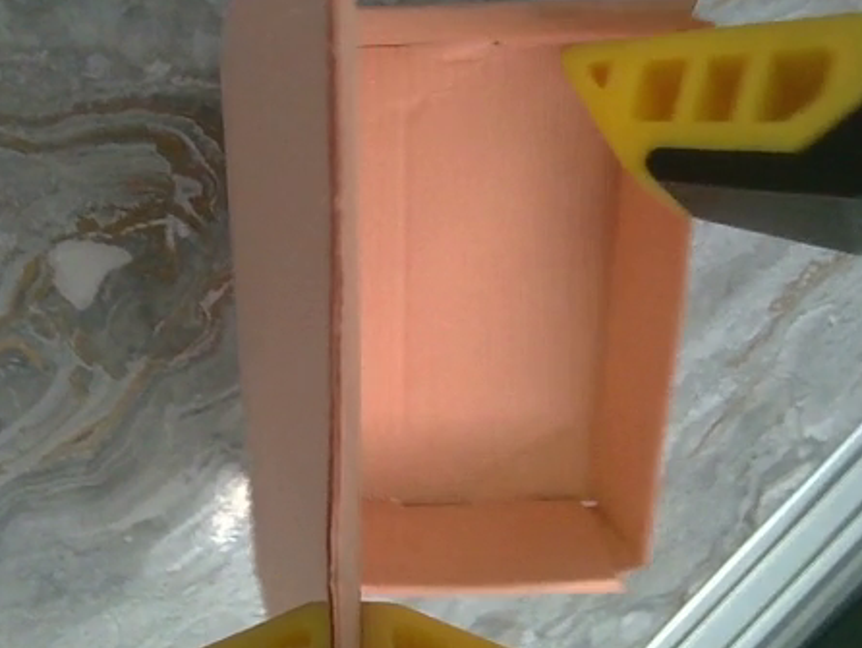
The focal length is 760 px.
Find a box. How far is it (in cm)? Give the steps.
Location: (459, 283)
Edge pixels: (448, 590), (458, 6)
Size in the image = √((458 − 448)² + (590 − 6)²) = 584 px
Actual size ≈ 15.2 cm
Distance = focal length × actual size / size in the image = 760 × 15.2 / 584 = 19.8 cm
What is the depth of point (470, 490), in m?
0.237
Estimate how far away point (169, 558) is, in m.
0.252
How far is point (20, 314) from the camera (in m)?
0.211
